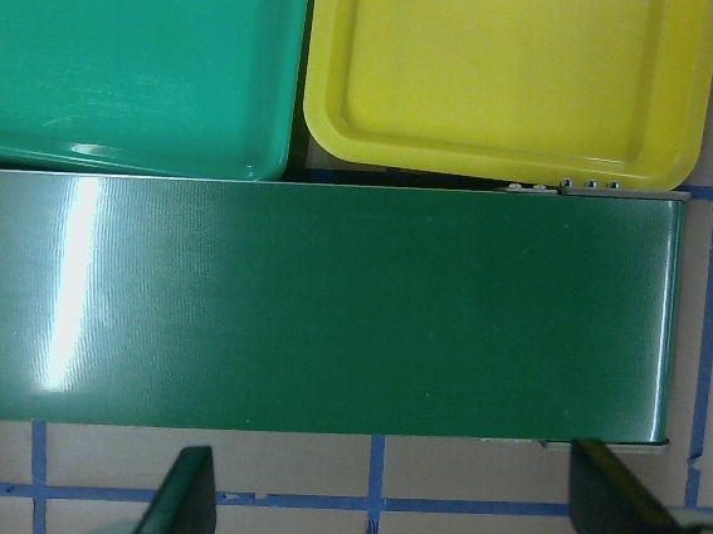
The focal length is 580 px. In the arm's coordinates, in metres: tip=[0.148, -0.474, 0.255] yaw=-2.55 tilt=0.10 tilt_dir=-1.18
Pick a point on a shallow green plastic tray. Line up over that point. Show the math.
Shallow green plastic tray: at (120, 57)
Going straight down, the gripper lands at: (360, 337)
Offset right in the image ≈ -0.158 m
Offset up in the image ≈ 0.187 m
Image right, in the arm's axes = (cos(yaw), sin(yaw)) = (cos(-2.55), sin(-2.55)) = (-0.830, -0.558)
Image up, in the arm's axes = (-sin(yaw), cos(yaw)) = (0.558, -0.830)
Move = offset right × image right + offset up × image up = -0.158 × (-0.830, -0.558) + 0.187 × (0.558, -0.830) = (0.235, -0.067) m
Target = tip + move = (0.148, -0.474) + (0.235, -0.067) = (0.383, -0.541) m
Distance to move = √(0.235² + (-0.067)²) = 0.244 m
Lined up before moving (within 0.02 m)? 0.244 ≥ 0.02, so no
